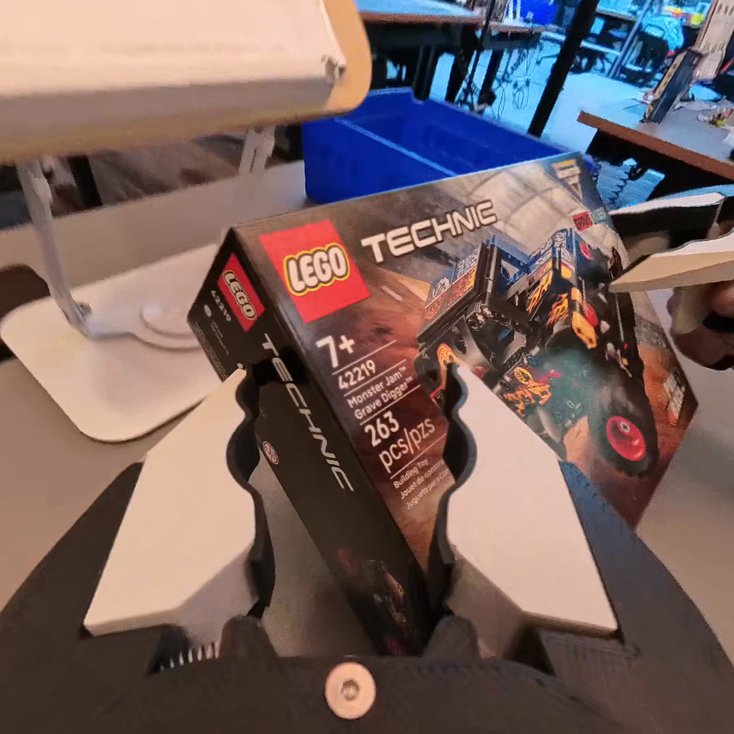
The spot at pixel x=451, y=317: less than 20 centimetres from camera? Yes.
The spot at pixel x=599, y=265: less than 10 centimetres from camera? No.
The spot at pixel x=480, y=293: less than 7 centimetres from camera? No.
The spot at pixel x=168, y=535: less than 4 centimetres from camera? No.
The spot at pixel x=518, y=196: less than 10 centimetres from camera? No.
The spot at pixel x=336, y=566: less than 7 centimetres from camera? No.
